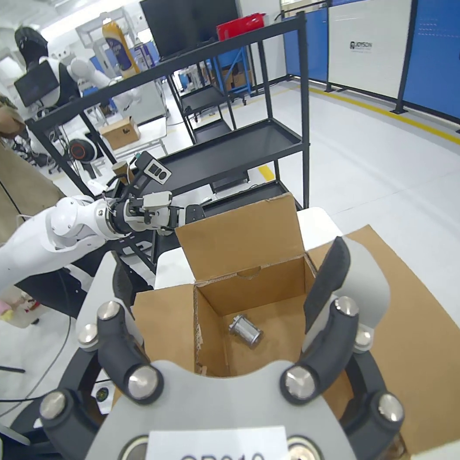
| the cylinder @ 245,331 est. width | 4.5 cm. |
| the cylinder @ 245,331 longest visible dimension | 7.0 cm. |
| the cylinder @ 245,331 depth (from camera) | 44.4 cm. |
